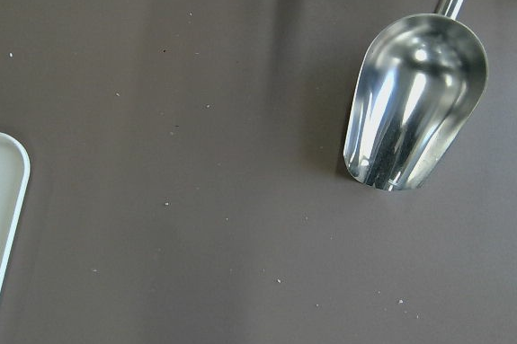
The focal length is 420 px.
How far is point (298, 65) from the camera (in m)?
0.385
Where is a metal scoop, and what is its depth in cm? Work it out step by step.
Pixel: (422, 80)
Opposite edges: (387, 27), (483, 89)
Span in pixels = √((483 - 387)² + (89 - 27)²) = 114 px
True span ≈ 9.2 cm
Depth = focal length · true span / span in pixels = 420 · 9.2 / 114 = 33.9 cm
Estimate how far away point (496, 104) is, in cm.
36.9
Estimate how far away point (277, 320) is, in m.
0.353
